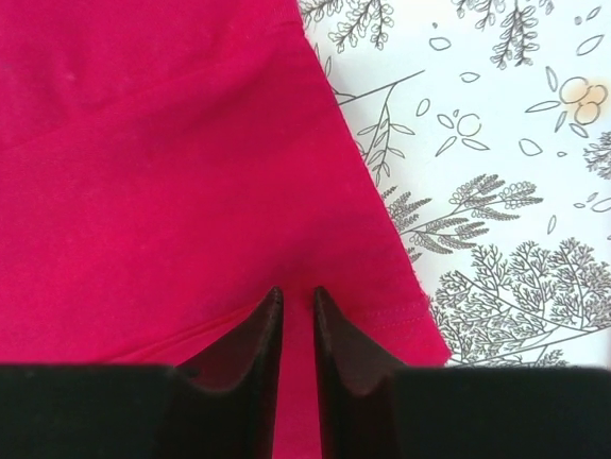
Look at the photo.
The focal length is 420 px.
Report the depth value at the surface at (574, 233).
Roughly 16.0 centimetres.
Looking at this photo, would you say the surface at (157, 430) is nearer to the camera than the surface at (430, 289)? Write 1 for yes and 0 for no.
1
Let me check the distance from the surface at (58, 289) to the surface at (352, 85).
Roughly 13.4 centimetres.
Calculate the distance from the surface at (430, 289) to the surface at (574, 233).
Roughly 5.8 centimetres.
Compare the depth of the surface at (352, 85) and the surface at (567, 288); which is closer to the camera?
The surface at (352, 85).
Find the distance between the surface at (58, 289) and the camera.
Roughly 16.0 centimetres.
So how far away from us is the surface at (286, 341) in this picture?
Roughly 16.4 centimetres.
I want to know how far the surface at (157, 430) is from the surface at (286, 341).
Roughly 13.3 centimetres.
